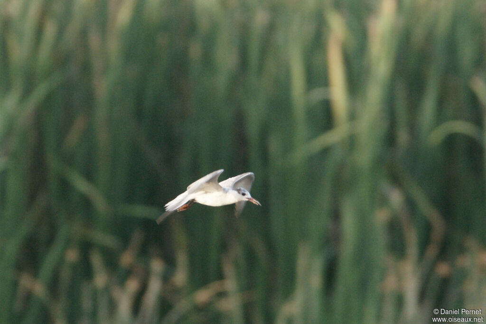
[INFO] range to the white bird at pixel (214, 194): 2.201 metres
